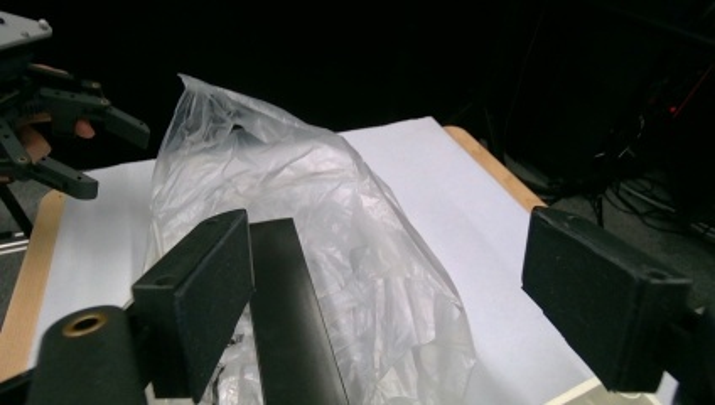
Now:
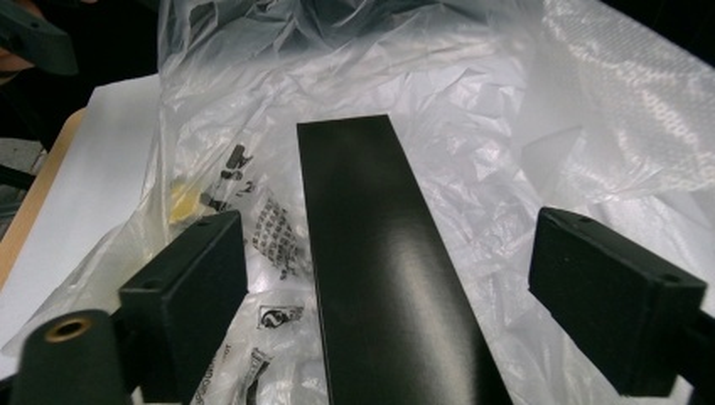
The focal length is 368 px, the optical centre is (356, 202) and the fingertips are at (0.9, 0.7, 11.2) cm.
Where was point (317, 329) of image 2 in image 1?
[253, 347]
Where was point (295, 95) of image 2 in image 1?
[234, 195]
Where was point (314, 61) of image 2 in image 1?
[246, 173]
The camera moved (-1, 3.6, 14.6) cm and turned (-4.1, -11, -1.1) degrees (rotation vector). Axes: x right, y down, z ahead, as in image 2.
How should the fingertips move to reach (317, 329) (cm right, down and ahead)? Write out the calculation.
Match in image 1: (253, 347)
Lens distortion: small
With the camera's turn undone = (253, 347) rotated by (4.1, 11, 1.1) degrees = (325, 312)
Disparity in y = 312 - 329 = -17 px
Pixels from centre = 312 - 202 = 110 px
Depth = (focal length * move down - pixels from centre * move ahead) / disparity = (368 * 3.6 - 110 * 14.6) / (-17) = (1324.8 - 1606) / (-17) = -281.2 / (-17) = 16.5 cm
Right of the camera = (x - centre x) * depth / focal length = (317 - 356) * 16.5 / 368 = -1.7 cm
Down from the camera = (y - centre y) * depth / focal length = (329 - 202) * 16.5 / 368 = 5.7 cm
From the fingertips = (right, down, depth) - fingertips = (-1.7, 5.7, 16.5) - (0.9, 0.7, 11.2) = (-2.6, 5.0, 5.3) cm
Would the fingertips close on that exact spot? no
